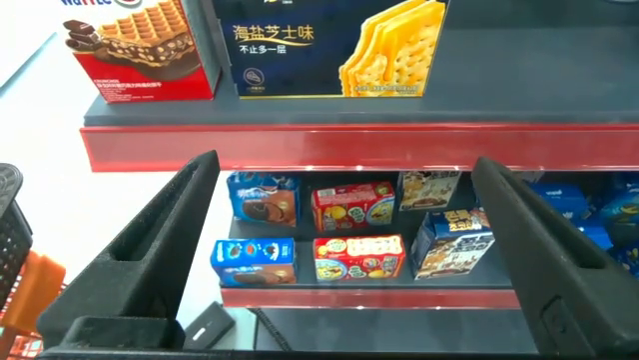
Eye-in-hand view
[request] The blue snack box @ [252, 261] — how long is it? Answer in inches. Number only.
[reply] 5.2
